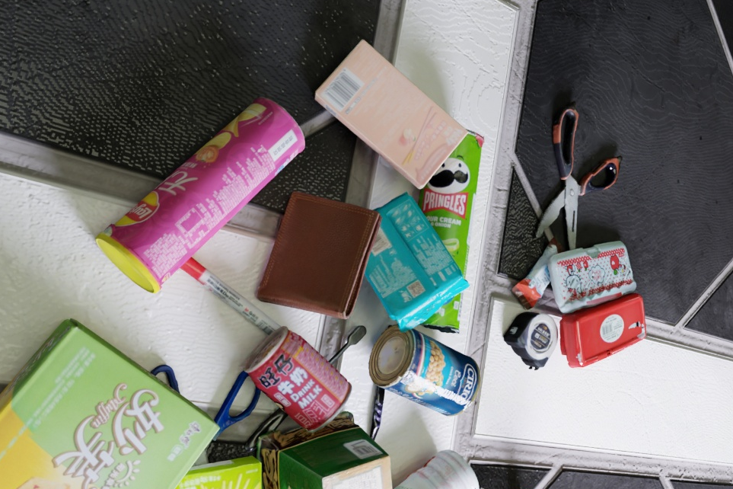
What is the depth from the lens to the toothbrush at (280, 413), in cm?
75.0
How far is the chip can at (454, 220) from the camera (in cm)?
82.5
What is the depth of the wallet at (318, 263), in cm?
72.8
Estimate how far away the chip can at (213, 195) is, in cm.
66.8
